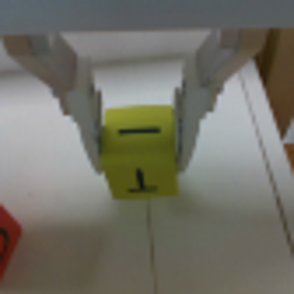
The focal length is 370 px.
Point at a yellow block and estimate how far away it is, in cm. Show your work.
Pixel: (138, 159)
Edges: (102, 154), (172, 150)
Span in the image = sqrt((172 - 102)^2 + (154 - 150)^2) = 70 px
Real span ≈ 3.8 cm
Distance = focal length * real span / span in the image = 370 * 3.8 / 70 = 20.1 cm
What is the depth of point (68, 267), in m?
0.20
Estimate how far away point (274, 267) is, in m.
0.19
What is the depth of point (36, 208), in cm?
21.8
